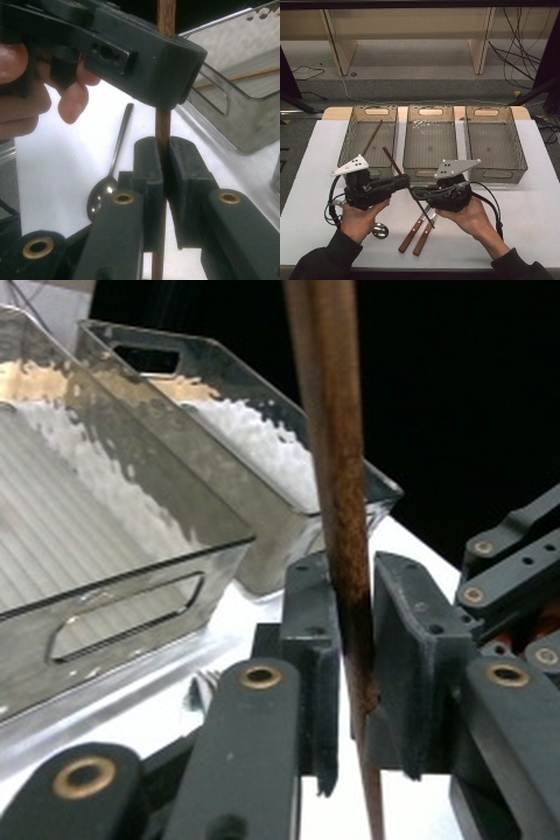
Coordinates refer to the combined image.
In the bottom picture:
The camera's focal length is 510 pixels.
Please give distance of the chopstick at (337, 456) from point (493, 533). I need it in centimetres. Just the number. 10.9
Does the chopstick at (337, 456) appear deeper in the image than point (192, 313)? no
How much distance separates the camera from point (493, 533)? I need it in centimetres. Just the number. 15.8
